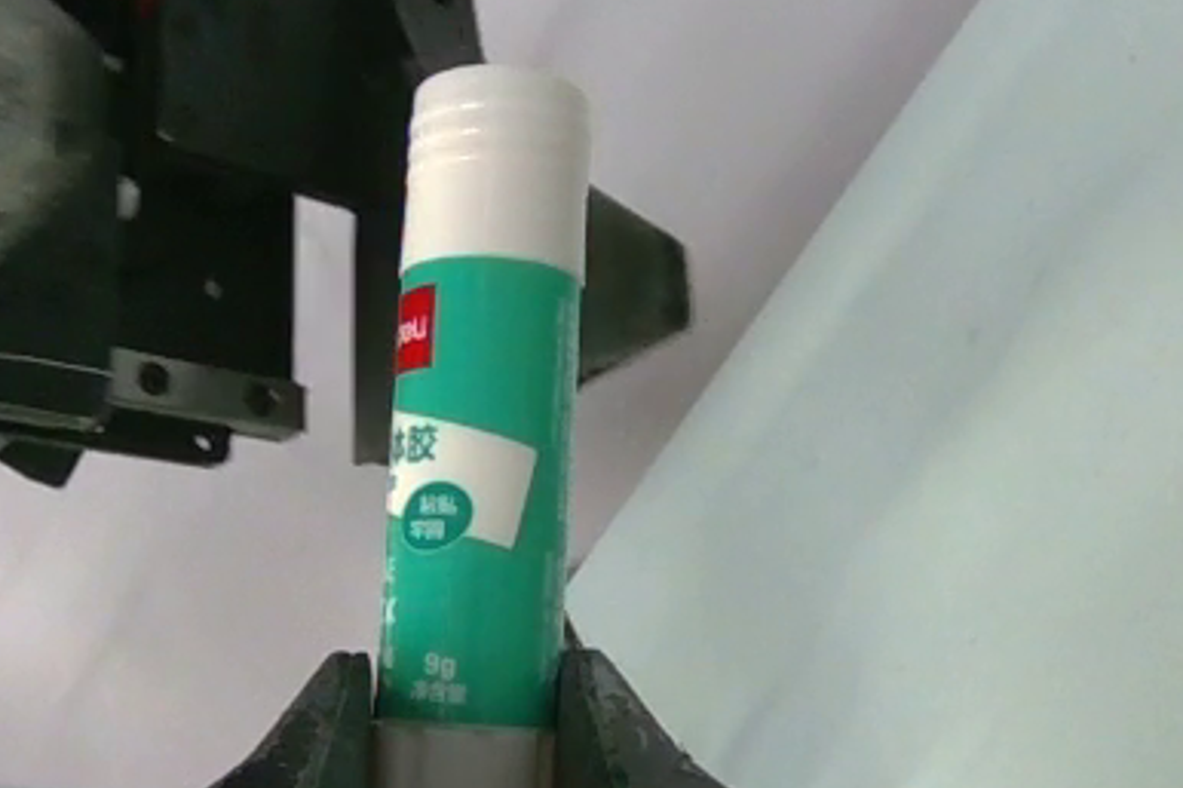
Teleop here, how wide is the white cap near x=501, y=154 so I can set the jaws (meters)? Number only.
0.018
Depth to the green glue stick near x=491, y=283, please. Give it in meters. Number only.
0.135
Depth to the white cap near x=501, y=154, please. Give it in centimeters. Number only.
13.6
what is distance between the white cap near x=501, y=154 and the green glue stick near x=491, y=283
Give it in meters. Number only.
0.014
